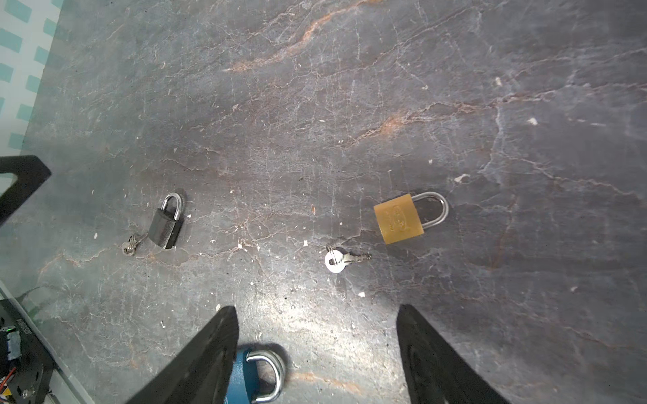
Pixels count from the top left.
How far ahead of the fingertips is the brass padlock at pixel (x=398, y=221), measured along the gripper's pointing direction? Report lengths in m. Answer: 0.057 m
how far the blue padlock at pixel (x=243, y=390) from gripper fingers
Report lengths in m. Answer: 0.121 m
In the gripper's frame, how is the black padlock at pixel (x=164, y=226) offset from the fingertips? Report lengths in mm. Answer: Left: 150 mm / down: 41 mm / forward: 127 mm
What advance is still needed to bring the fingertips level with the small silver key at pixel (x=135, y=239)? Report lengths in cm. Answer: 15.0 cm
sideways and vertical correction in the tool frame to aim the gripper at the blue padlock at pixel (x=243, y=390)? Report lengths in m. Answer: Left: 0.052 m / down: 0.106 m
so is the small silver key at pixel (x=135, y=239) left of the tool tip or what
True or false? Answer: True
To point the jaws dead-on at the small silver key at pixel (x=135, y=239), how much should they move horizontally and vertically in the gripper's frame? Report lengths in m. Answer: Left: 0.205 m / down: 0.073 m
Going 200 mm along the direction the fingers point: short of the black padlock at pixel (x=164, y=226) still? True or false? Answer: False
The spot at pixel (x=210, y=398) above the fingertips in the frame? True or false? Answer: False
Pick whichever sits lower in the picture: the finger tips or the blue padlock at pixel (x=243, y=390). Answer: The blue padlock at pixel (x=243, y=390)
